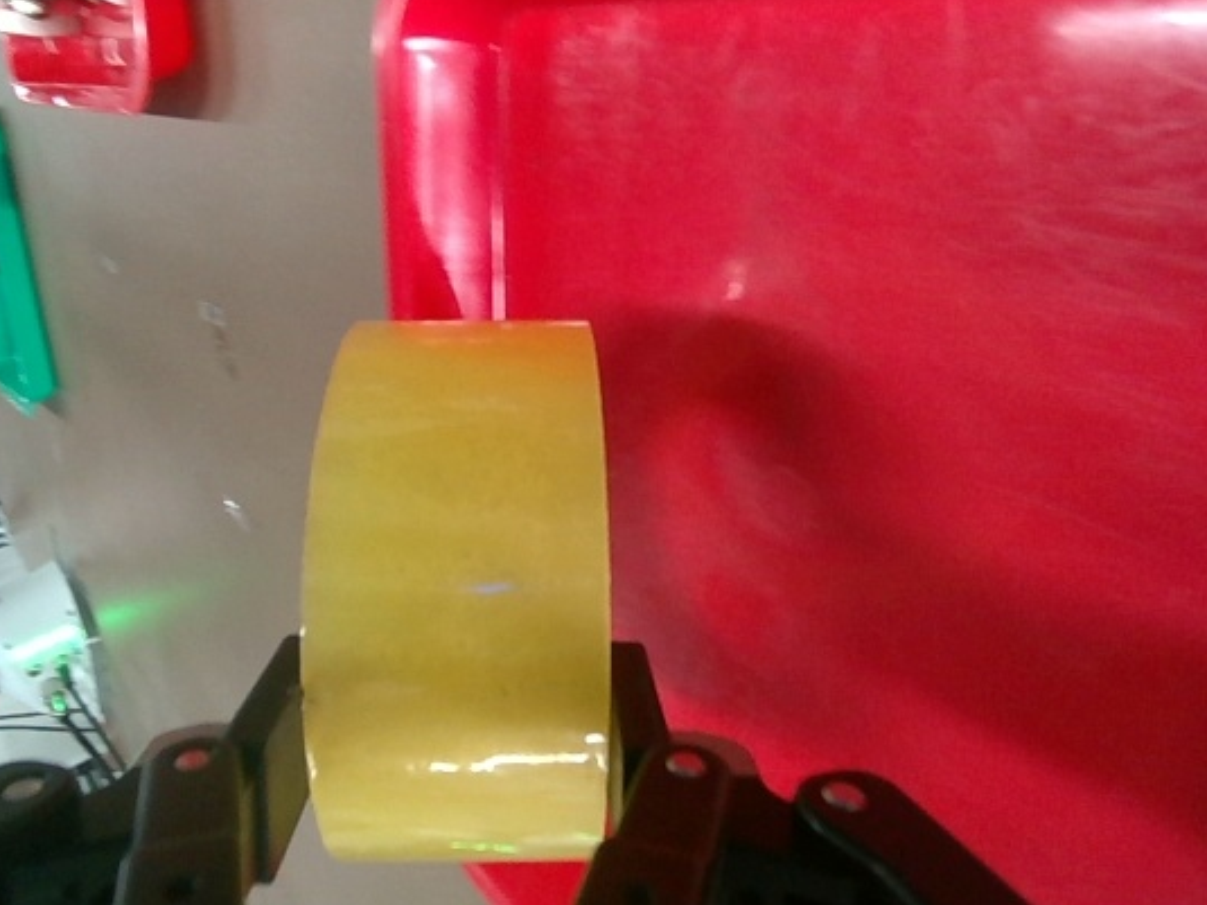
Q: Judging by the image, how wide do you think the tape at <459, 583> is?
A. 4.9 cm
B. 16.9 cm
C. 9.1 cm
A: A.
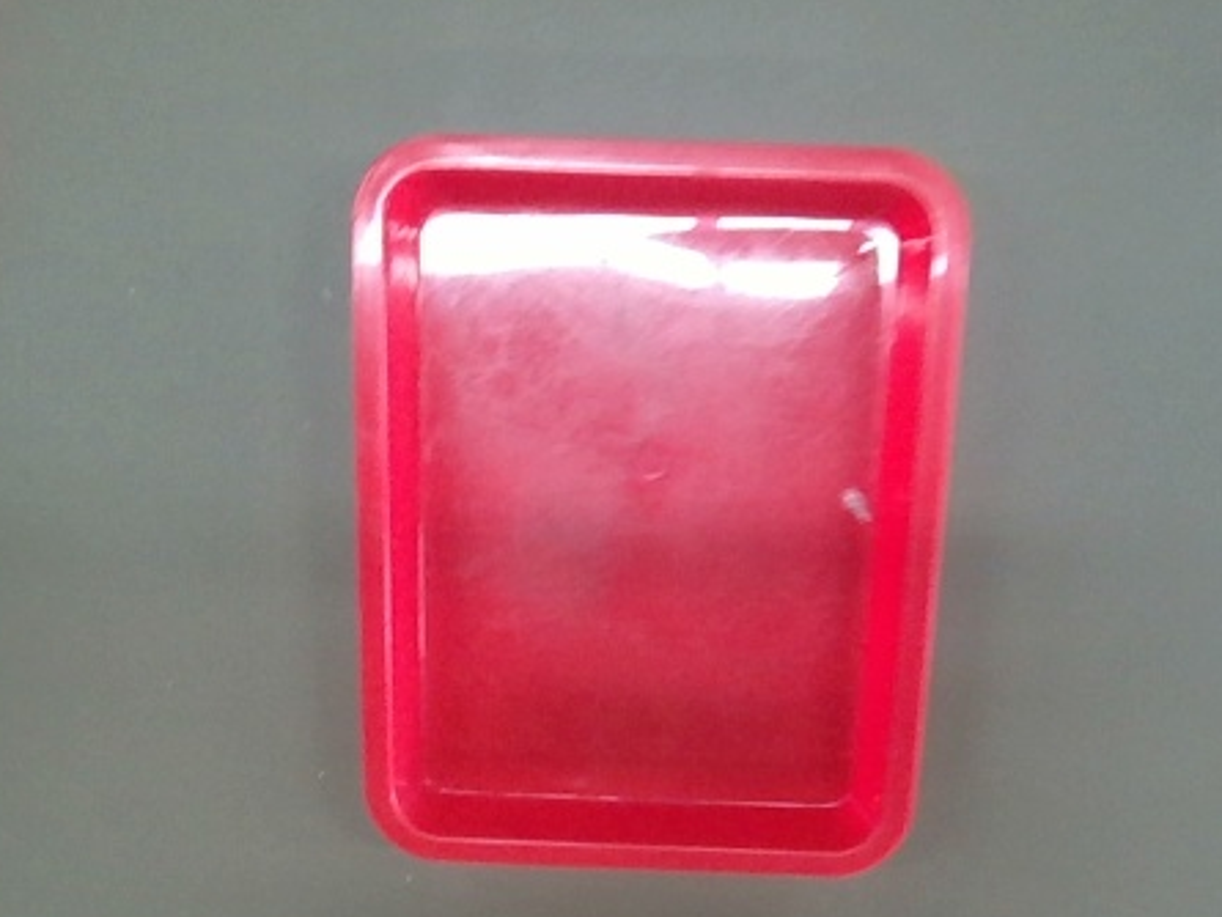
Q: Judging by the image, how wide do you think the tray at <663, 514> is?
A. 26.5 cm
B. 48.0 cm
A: A.
